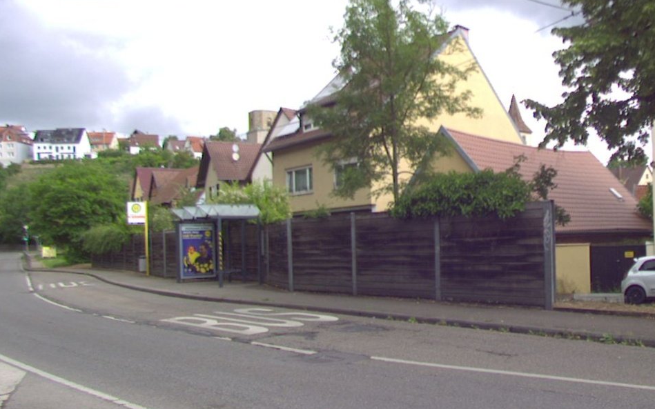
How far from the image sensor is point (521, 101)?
15.0 m

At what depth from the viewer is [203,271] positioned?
2741 centimetres

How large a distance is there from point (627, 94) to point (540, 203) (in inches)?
159

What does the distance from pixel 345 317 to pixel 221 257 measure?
14.2m

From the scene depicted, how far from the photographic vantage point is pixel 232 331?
523 inches

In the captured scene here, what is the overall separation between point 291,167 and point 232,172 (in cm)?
2085

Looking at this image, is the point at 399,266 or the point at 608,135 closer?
the point at 608,135

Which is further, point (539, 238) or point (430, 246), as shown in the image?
point (430, 246)

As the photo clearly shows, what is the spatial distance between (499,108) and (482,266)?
88.8 ft

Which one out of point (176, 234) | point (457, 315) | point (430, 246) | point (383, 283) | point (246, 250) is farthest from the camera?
point (176, 234)

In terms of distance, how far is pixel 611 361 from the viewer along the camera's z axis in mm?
8110

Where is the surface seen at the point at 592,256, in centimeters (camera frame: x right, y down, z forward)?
(999, 188, 2484)

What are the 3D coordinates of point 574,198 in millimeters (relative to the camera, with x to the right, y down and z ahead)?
(11643, -307, 31305)

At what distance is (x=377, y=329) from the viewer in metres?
12.2

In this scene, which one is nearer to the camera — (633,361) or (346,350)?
(633,361)

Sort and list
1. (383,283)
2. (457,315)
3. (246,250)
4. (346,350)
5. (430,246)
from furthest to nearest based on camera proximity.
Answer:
(246,250)
(383,283)
(430,246)
(457,315)
(346,350)

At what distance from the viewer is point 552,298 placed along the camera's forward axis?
41.4 ft

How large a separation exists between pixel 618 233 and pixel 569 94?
17.1 m

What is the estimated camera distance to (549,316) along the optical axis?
11909 millimetres

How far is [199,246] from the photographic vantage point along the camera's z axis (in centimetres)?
2740

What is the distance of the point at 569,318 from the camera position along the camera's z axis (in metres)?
11.4

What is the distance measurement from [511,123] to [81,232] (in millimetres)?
30793

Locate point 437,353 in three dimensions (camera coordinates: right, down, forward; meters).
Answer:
(1.53, 2.02, 9.43)
